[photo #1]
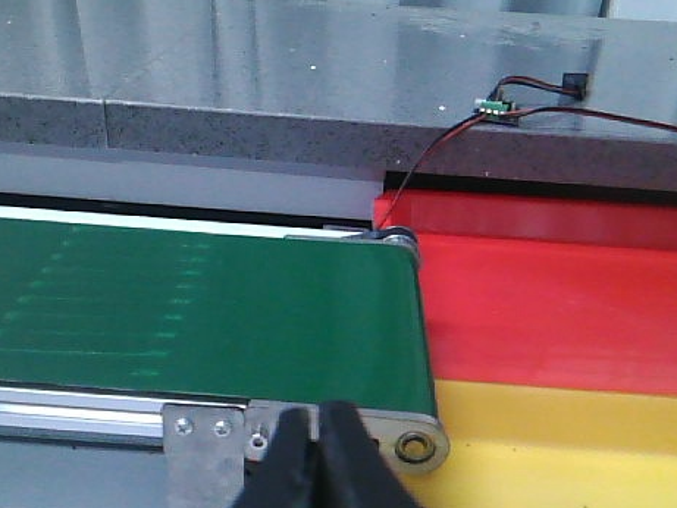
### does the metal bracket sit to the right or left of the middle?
left

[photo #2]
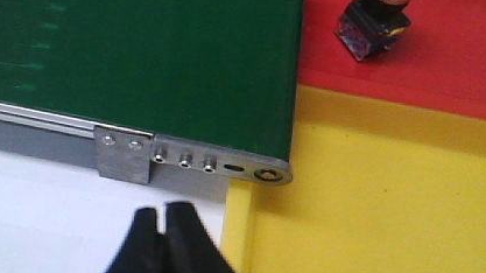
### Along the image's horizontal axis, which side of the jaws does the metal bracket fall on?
left

